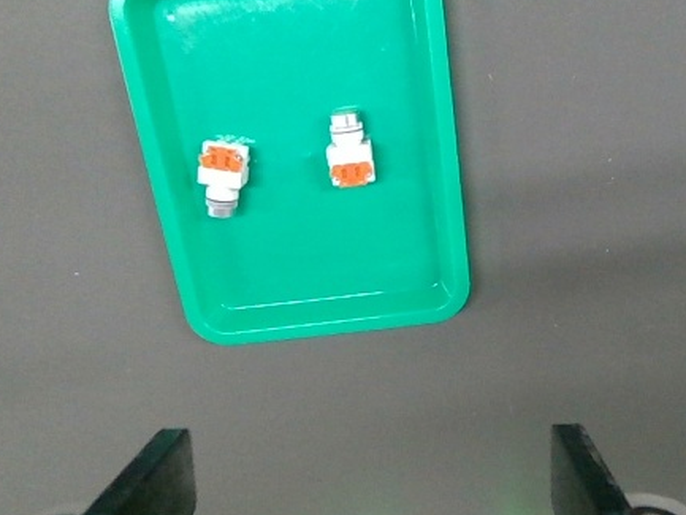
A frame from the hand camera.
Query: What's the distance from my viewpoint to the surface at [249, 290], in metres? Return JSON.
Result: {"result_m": 0.608}
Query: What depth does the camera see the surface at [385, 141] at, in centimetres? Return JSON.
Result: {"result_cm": 54.4}
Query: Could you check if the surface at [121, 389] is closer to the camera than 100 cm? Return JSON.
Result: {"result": true}
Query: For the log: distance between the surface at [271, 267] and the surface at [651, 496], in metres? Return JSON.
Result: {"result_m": 0.482}
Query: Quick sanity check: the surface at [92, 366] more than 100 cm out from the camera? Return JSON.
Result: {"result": false}
